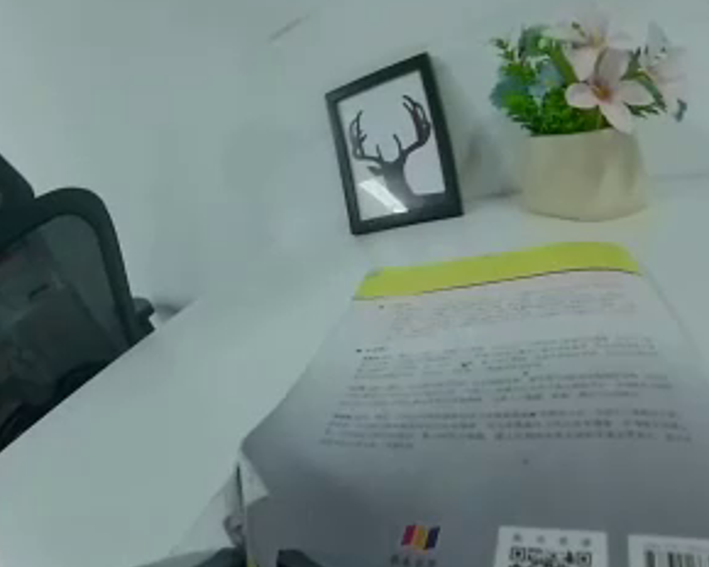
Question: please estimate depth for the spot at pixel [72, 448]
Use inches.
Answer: 8.9

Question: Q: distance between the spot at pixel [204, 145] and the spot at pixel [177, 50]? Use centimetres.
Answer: 17.8

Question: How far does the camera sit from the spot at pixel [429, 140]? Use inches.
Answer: 18.5

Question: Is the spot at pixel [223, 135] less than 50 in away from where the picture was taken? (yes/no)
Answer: yes

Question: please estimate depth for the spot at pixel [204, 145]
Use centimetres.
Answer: 64.6

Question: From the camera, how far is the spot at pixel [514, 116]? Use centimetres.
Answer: 39.3

